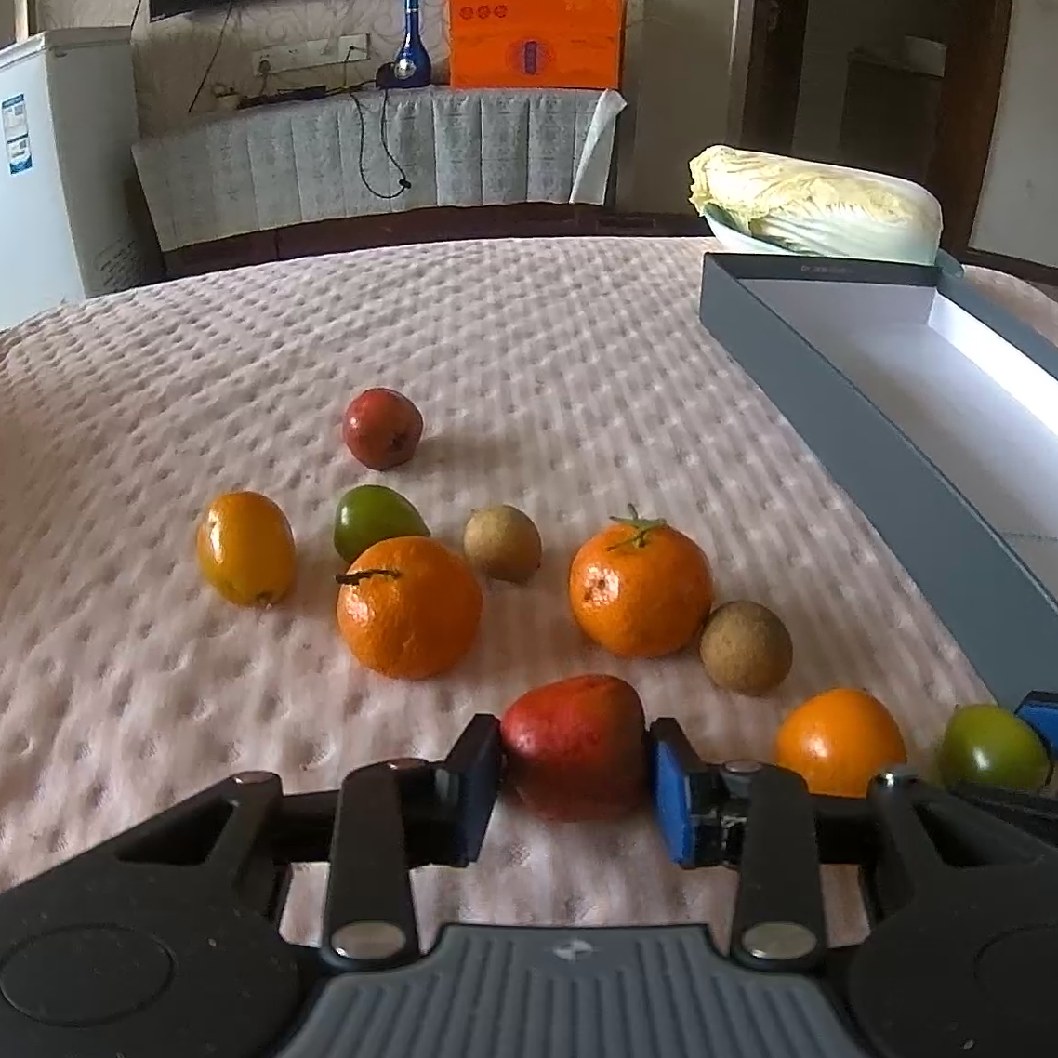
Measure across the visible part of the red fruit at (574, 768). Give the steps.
Real size ≈ 3.1 cm
Edge pixels: (572, 677), (576, 821)
Apparent size = √((576 - 572)² + (821 - 677)²) = 144 px
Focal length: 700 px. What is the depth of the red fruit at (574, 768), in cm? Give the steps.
Distance = focal length × real size / apparent size = 700 × 3.1 / 144 = 15.1 cm
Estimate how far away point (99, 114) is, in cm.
116.7
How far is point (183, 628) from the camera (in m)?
0.196
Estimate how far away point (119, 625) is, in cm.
19.6
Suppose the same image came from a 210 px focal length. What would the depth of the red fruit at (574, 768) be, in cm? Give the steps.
Distance = focal length × real size / apparent size = 210 × 3.1 / 144 = 4.5 cm
